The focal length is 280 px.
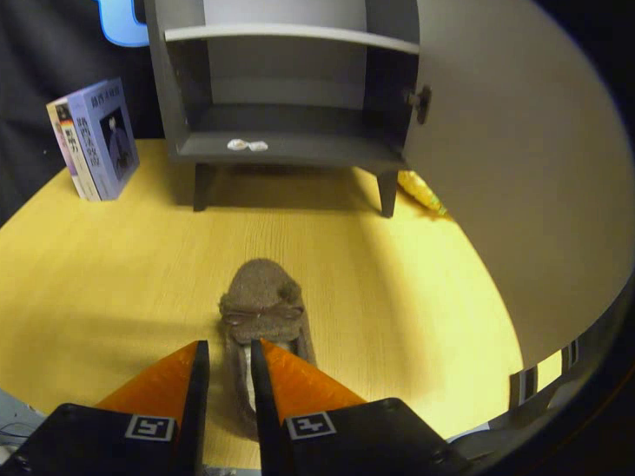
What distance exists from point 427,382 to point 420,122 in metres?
0.354

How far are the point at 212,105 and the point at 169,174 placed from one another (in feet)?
0.673

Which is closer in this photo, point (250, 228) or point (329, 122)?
point (250, 228)

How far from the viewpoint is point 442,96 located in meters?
0.268

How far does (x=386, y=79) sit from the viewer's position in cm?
42.8

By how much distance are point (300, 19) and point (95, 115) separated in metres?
0.468

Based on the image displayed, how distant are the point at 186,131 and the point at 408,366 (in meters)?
0.472

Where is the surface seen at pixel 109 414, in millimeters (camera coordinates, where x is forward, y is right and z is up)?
(52, -56, -65)

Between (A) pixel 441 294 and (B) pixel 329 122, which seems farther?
(B) pixel 329 122

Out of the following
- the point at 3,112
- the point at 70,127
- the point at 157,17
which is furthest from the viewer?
the point at 3,112

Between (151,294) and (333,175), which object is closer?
(151,294)

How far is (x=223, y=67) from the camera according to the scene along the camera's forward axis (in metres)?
0.489

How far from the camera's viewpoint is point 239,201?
475 millimetres

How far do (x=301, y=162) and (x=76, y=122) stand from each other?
1.247ft

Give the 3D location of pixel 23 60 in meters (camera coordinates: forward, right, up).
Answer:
(0.317, -0.818, 0.646)

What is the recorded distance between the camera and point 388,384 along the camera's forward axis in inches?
10.53

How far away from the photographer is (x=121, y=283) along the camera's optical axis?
0.990 ft

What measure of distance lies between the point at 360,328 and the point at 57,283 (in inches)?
16.10

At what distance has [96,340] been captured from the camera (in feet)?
0.762

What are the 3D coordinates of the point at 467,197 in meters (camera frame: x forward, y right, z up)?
(0.263, 0.159, 0.043)

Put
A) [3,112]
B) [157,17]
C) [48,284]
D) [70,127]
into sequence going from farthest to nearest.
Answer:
[3,112] > [70,127] > [48,284] > [157,17]

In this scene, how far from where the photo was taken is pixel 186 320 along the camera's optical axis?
0.287 meters

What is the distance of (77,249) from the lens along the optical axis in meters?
0.322
